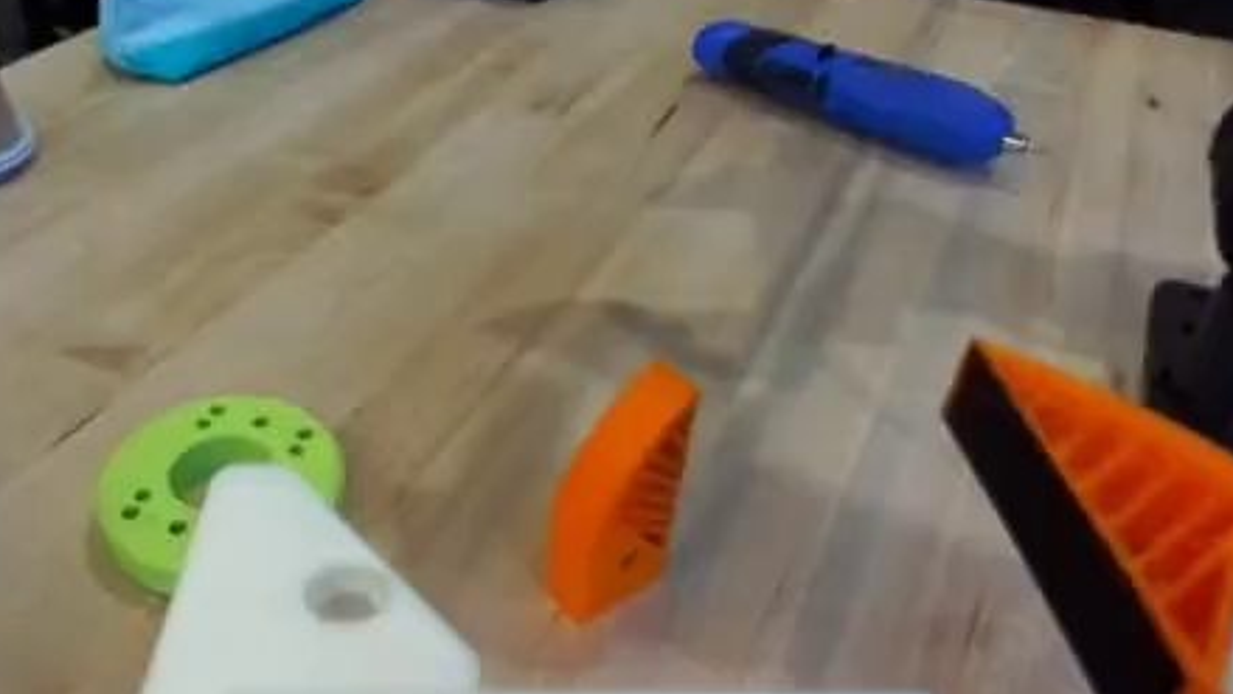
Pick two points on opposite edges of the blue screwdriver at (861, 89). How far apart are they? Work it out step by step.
Real size ≈ 4.0 cm
Endpoints: (848, 127), (872, 61)
Size in the image = √((872 - 848)² + (127 - 61)²) = 70 px
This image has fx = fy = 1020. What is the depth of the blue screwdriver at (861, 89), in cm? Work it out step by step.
Depth = focal length · real size / size in the image = 1020 · 4.0 / 70 = 58.3 cm
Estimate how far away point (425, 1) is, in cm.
80.7
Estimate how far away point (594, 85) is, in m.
0.69
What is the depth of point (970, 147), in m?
0.58
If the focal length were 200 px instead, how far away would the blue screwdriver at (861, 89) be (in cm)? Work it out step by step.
Depth = focal length · real size / size in the image = 200 · 4.0 / 70 = 11.4 cm
